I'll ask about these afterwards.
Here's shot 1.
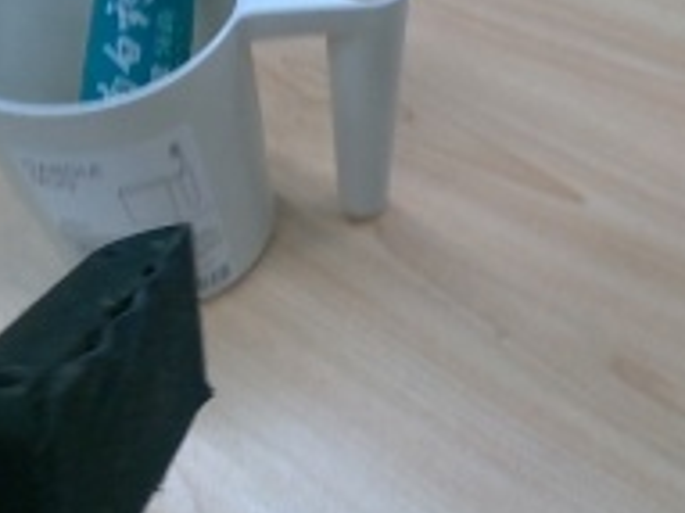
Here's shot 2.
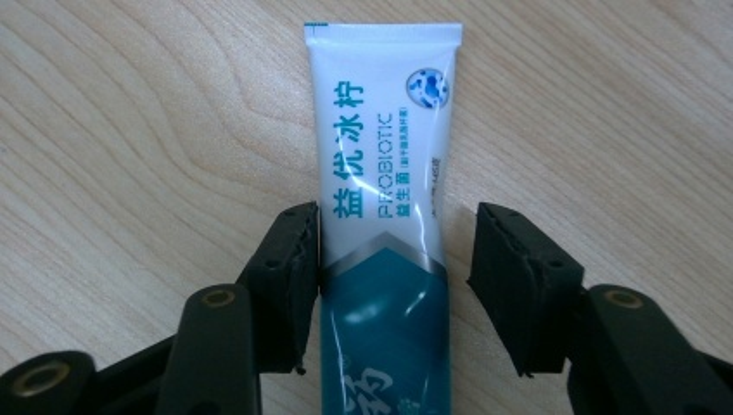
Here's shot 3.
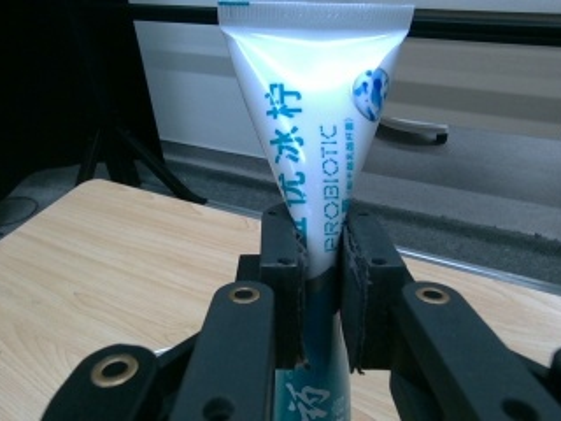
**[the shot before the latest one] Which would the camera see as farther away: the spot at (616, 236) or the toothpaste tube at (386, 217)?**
spot at (616, 236)

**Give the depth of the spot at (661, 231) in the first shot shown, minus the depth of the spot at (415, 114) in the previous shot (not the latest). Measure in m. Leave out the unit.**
0.163

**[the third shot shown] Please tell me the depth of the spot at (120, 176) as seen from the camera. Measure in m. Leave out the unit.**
1.560

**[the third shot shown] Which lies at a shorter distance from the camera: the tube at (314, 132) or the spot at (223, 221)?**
tube at (314, 132)

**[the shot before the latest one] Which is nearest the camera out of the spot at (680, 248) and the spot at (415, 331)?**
spot at (415, 331)

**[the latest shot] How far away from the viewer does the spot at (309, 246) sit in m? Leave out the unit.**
0.092

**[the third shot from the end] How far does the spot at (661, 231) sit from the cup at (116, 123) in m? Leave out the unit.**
0.185

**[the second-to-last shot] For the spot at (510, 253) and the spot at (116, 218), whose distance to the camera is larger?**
spot at (116, 218)

